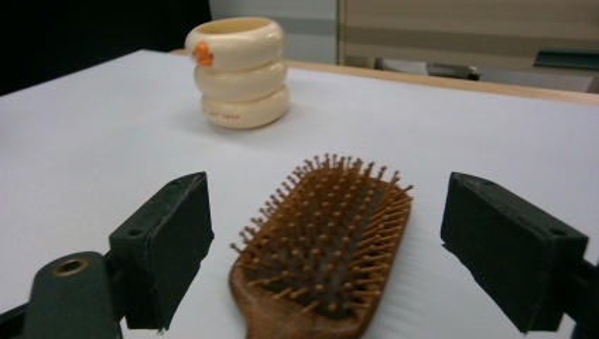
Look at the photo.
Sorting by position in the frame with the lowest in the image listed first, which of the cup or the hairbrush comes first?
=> The hairbrush.
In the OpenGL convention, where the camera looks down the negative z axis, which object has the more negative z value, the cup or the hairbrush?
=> The cup.
